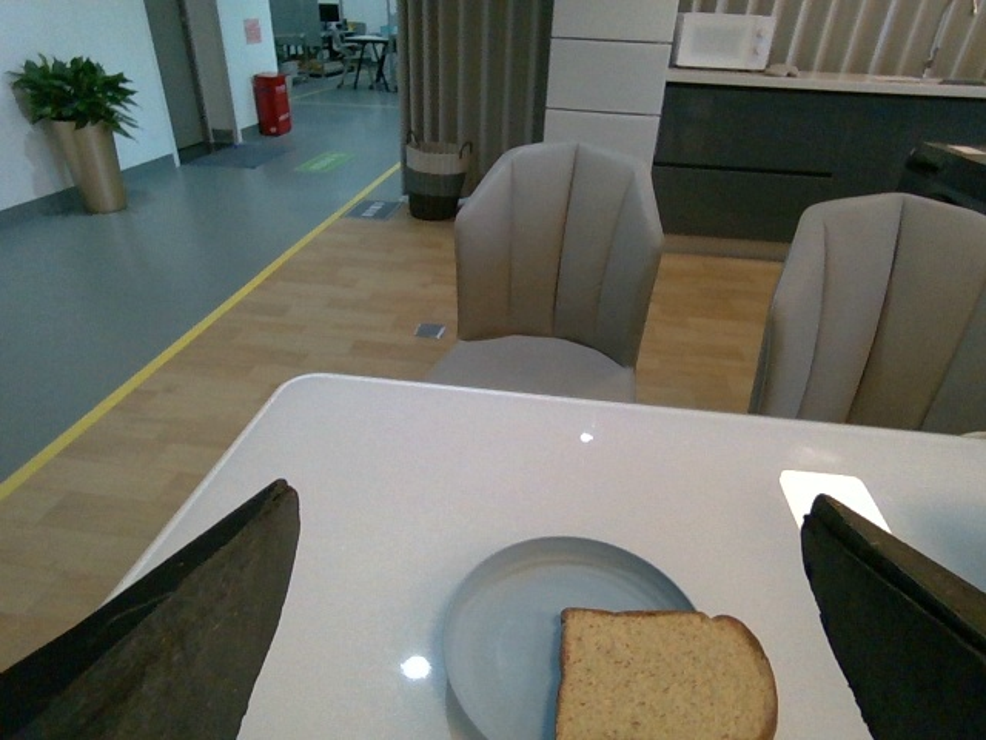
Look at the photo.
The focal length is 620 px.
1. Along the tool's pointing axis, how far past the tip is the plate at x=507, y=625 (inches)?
About 9.5 in
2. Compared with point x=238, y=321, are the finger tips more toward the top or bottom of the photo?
Bottom
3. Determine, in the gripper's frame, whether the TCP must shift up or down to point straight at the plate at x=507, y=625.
Down
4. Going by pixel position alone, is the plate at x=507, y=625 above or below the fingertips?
Below
